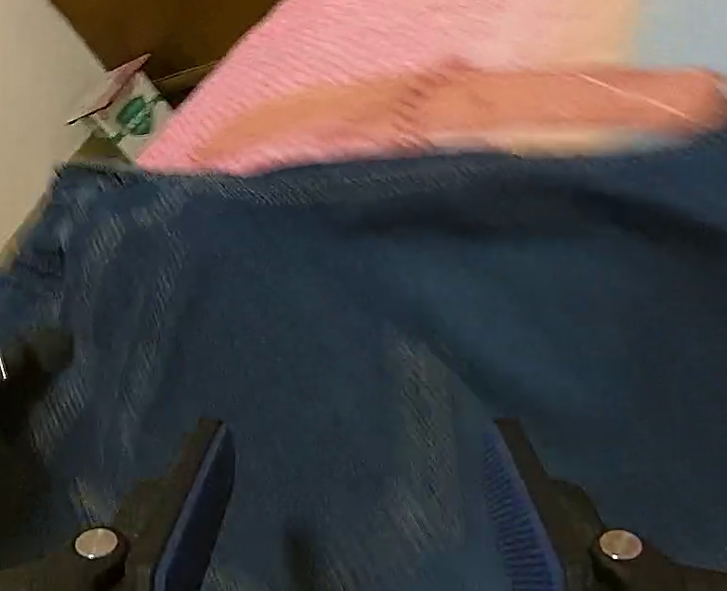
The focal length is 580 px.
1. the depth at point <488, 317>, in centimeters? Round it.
It's roughly 19cm from the lens.
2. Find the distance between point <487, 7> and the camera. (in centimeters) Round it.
Around 35cm.
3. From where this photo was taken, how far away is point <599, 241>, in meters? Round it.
Looks like 0.19m.
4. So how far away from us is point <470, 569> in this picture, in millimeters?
Roughly 168mm.
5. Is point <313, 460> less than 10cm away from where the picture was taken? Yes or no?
No.
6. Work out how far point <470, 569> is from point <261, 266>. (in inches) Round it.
I'd say 6in.
